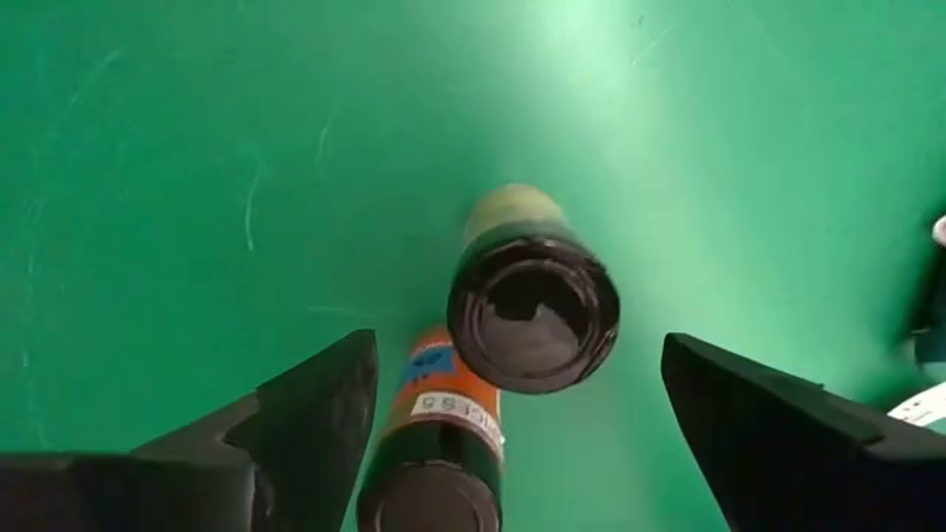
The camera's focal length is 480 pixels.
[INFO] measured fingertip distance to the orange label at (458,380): 0.07 metres
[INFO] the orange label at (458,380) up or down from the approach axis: down
